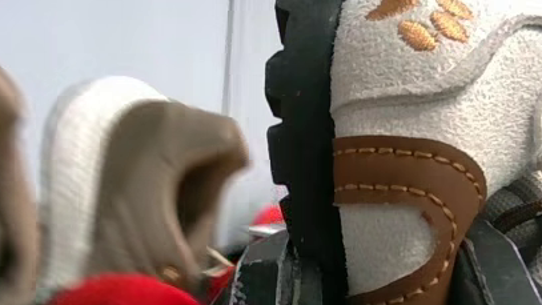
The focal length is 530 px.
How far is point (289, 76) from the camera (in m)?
0.08
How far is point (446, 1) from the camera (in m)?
0.07
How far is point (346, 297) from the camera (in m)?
0.07
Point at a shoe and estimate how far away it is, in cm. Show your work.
Location: (140, 163)
Opposite edges: (43, 183), (224, 185)
Apparent size = √((224 - 43)² + (185 - 183)²) = 181 px
Real size ≈ 10.6 cm
Distance = focal length · real size / apparent size = 530 · 10.6 / 181 = 31.0 cm
